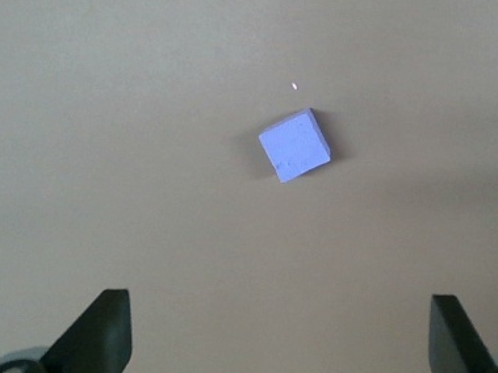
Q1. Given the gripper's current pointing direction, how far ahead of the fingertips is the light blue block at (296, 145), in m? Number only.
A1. 0.406

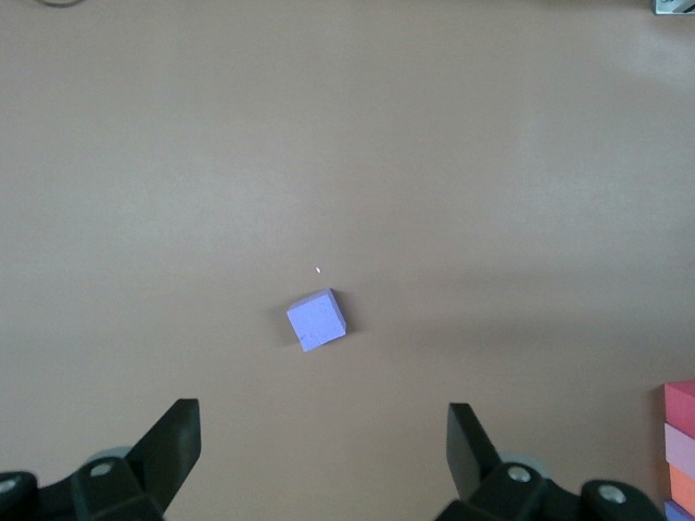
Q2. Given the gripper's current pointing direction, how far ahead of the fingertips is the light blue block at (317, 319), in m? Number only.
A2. 0.397

